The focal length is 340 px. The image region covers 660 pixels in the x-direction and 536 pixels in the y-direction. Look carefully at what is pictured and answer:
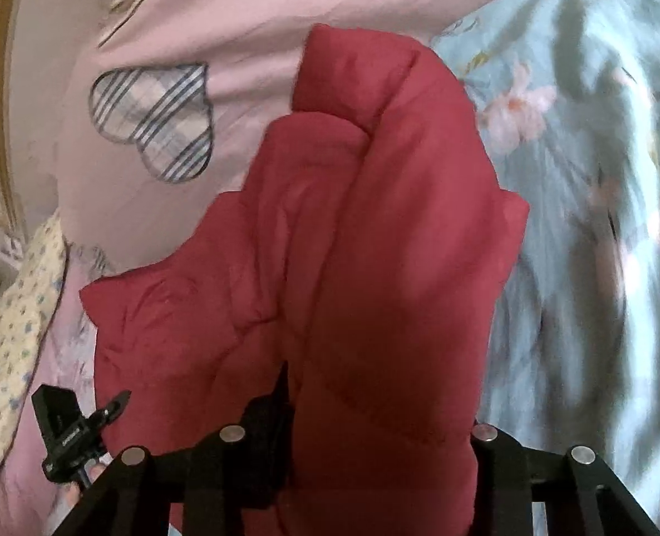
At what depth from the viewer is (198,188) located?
466 mm

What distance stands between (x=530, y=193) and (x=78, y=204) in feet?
2.38

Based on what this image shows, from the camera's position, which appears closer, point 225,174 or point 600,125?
point 600,125

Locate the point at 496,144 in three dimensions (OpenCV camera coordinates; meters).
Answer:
(0.114, -0.087, 0.206)

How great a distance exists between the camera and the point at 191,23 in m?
0.26

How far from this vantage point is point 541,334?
150mm

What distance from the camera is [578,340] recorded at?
0.13 metres

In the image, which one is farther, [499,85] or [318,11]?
[318,11]

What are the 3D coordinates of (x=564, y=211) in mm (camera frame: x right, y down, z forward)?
(129, -33, 157)

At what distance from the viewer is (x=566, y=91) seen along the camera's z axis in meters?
0.16

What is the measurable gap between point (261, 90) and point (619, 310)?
1.218 feet

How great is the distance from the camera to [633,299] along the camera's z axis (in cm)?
10.7

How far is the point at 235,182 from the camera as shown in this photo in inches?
18.04

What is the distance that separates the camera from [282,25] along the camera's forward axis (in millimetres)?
261

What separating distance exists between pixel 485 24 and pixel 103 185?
57.4 centimetres

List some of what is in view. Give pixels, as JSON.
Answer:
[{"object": "jacket", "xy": [380, 242]}]

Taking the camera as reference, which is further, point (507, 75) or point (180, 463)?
point (507, 75)

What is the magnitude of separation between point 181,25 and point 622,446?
1.523 feet
